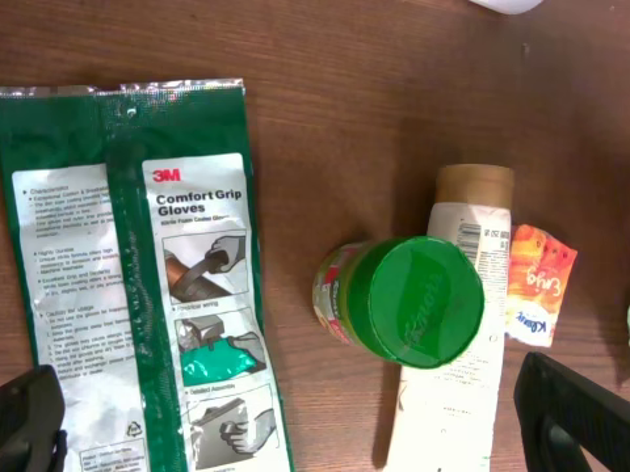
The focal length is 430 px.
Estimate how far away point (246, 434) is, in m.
0.248
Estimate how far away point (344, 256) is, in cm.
25.3
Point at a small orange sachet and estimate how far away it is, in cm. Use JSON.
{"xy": [541, 281], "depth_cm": 29.9}
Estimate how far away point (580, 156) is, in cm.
35.1
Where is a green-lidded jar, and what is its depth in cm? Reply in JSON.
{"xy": [416, 298], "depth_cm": 21.0}
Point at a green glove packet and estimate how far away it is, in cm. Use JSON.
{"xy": [141, 262], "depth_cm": 24.4}
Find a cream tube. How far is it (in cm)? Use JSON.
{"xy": [456, 380], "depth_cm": 27.6}
